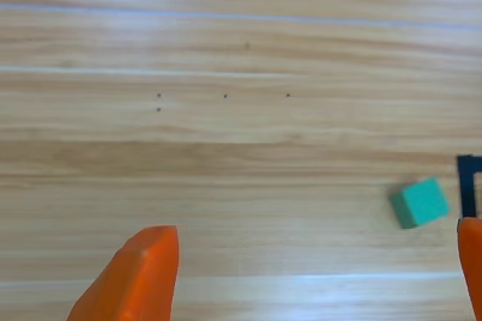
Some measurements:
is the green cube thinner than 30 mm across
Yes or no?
no

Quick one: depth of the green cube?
472 mm

